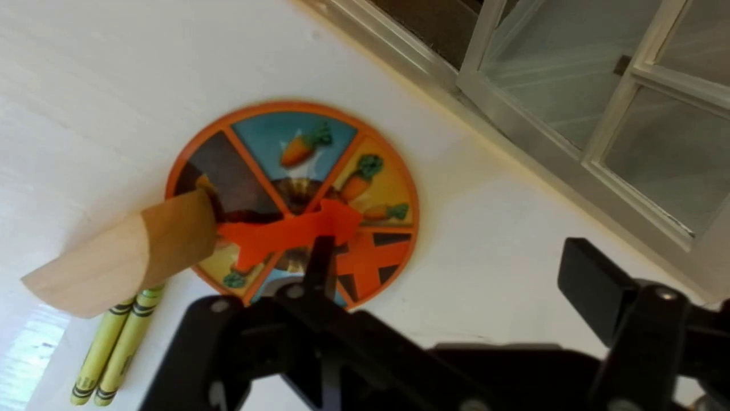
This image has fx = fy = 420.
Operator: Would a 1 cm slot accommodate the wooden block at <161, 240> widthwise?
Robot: No.
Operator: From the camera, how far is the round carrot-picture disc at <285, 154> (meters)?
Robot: Approximately 0.151 m.
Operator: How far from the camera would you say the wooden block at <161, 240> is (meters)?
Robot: Approximately 0.140 m.
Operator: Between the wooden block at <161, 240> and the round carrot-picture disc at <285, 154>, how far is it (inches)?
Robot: Approximately 2.0 in.
